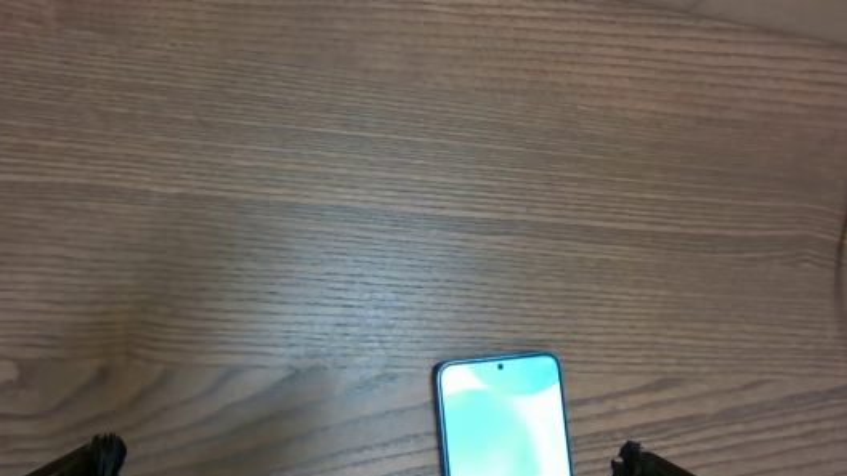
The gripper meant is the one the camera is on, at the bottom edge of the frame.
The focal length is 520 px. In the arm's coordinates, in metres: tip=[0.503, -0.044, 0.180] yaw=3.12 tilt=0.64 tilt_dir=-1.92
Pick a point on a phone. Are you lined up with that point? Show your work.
Phone: pixel (506, 449)
Going straight down, the gripper lands at: (288, 403)
Error right in the picture ~ 0.119 m
Error up in the picture ~ -0.025 m
Picture right, in the arm's axes = (cos(yaw), sin(yaw)) = (cos(3.12), sin(3.12)) = (-1.000, 0.022)
Picture up, in the arm's axes = (-sin(yaw), cos(yaw)) = (-0.022, -1.000)
Move = error right * picture right + error up * picture up = 0.119 * (-1.000, 0.022) + (-0.025) * (-0.022, -1.000) = (-0.118, 0.028) m
Target = tip + move = (0.503, -0.044) + (-0.118, 0.028) = (0.385, -0.016) m
Length of the move = sqrt((-0.118)**2 + 0.028**2) = 0.121 m
Lined up (within 0.02 m)? 0.121 >= 0.02, so no
